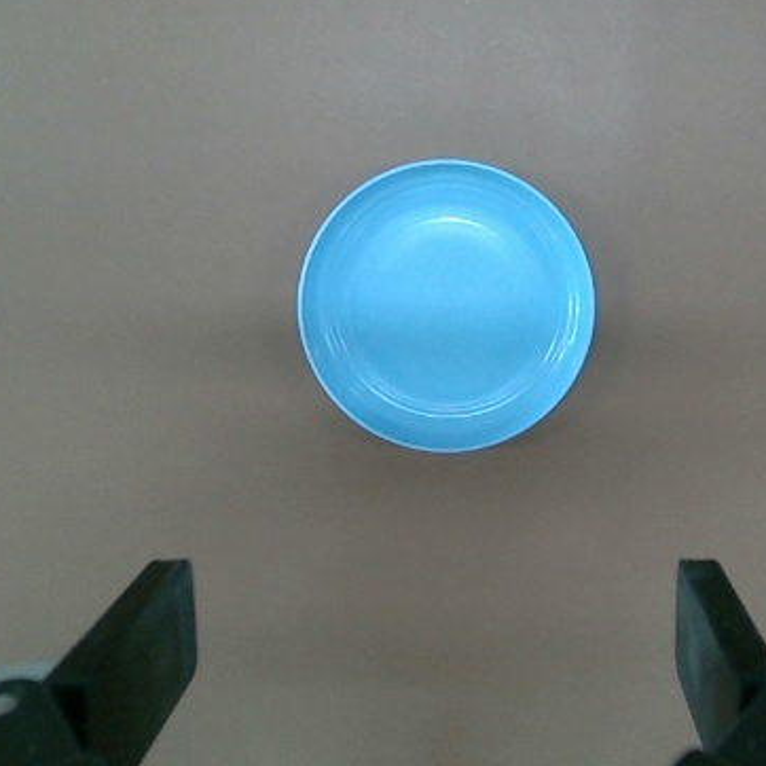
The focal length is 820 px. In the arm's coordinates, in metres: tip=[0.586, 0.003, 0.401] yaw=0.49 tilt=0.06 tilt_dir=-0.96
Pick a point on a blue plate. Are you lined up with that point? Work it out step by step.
Blue plate: pixel (447, 290)
Spot straight below the gripper: (470, 274)
Error right in the picture ≈ -0.015 m
Error up in the picture ≈ -0.011 m
Picture right, in the arm's axes = (cos(yaw), sin(yaw)) = (cos(0.49), sin(0.49)) = (0.882, 0.471)
Picture up, in the arm's axes = (-sin(yaw), cos(yaw)) = (-0.471, 0.882)
Move = error right · picture right + error up · picture up = -0.015 · (0.882, 0.471) + (-0.011) · (-0.471, 0.882) = (-0.008, -0.017) m
Target = tip + move = (0.586, 0.003) + (-0.008, -0.017) = (0.578, -0.014) m
Distance to move = √((-0.008)² + (-0.017)²) = 0.019 m
Lined up (within 0.02 m)? 0.019 < 0.02, so yes
